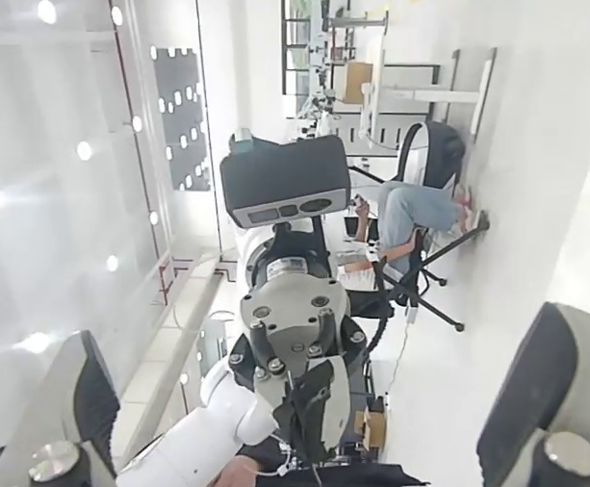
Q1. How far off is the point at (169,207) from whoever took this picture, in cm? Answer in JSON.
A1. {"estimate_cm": 764.7}

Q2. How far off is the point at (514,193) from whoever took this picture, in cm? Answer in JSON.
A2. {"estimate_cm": 203.5}

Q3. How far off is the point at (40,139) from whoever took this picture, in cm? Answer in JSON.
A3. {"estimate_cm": 546.1}

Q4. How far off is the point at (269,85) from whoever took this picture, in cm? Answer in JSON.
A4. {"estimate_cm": 718.4}

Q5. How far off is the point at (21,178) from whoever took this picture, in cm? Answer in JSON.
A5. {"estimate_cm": 511.6}

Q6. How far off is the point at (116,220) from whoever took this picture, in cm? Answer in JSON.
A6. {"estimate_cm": 650.8}

